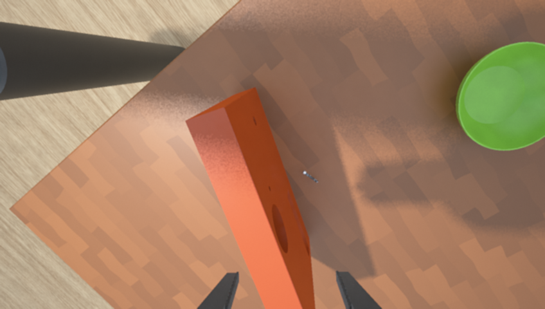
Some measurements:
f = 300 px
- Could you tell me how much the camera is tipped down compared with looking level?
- 73°
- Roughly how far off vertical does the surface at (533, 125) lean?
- 33°
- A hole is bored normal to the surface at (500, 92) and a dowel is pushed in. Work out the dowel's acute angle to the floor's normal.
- 0°
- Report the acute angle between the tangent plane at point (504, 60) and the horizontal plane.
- 44°
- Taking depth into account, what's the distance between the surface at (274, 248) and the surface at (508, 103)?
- 0.29m
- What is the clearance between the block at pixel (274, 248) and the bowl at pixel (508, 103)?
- 0.18m
